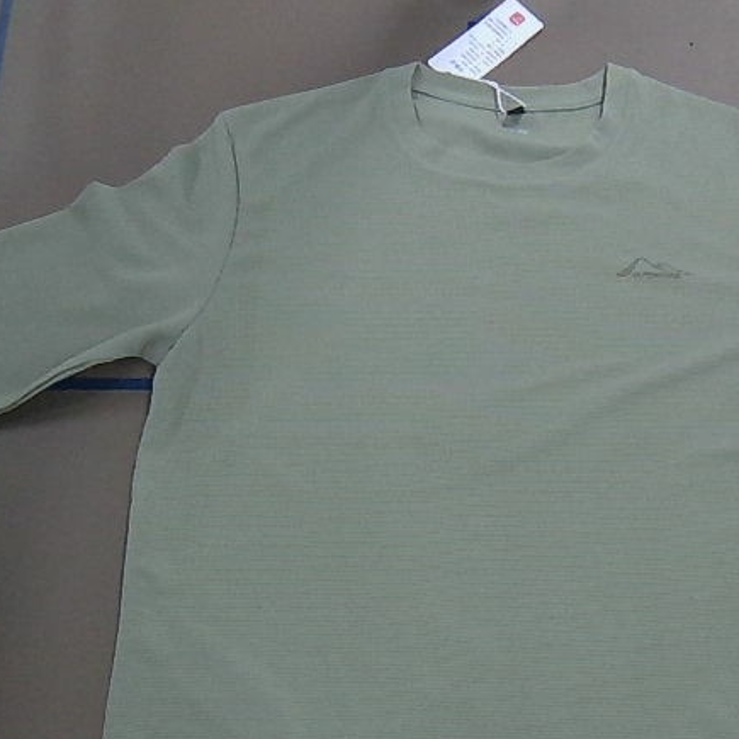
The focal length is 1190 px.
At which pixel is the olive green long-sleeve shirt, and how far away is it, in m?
(496, 554), 0.852 m
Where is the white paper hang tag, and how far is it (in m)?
(491, 38), 1.012 m
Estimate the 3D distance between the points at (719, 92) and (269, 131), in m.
0.376
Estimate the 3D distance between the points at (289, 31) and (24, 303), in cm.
33.2
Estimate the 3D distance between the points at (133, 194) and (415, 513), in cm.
35.6
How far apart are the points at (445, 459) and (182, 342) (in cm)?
22.0
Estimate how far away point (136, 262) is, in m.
0.926
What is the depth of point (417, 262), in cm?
93.4
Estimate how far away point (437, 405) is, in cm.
88.7
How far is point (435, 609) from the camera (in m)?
0.832
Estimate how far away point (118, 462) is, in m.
0.874
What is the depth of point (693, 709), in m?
0.814
